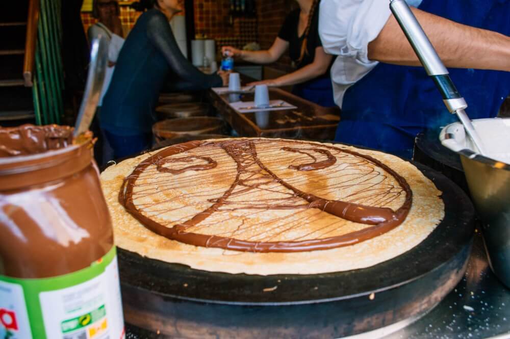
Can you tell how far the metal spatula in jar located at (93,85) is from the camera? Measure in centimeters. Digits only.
50.1
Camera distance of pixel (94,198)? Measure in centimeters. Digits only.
50.4
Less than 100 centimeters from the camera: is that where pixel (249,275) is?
Yes
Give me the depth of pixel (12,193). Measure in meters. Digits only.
0.476
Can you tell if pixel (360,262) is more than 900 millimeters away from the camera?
No
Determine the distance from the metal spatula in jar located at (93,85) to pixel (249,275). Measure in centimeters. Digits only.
26.0
